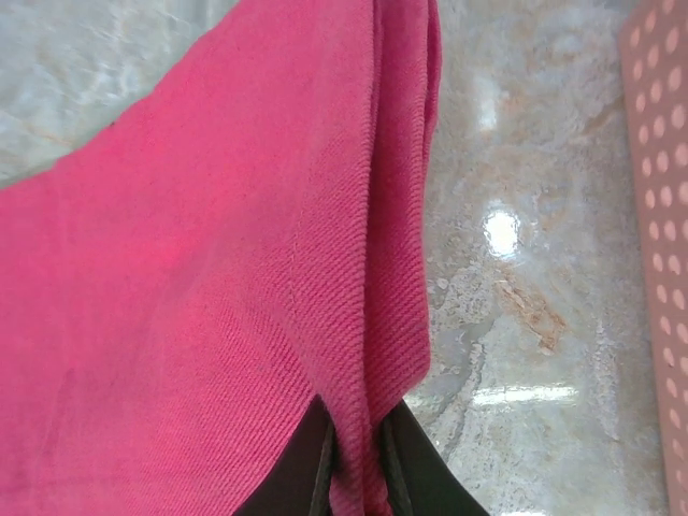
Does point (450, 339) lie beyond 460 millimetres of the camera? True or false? false
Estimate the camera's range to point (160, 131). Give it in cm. ~25.3 centimetres
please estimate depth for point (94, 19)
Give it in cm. ~27.3 centimetres
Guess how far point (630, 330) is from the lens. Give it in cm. ~21.8 centimetres
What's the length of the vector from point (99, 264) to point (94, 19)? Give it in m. ~0.160 metres
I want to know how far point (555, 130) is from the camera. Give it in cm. ~22.0 centimetres
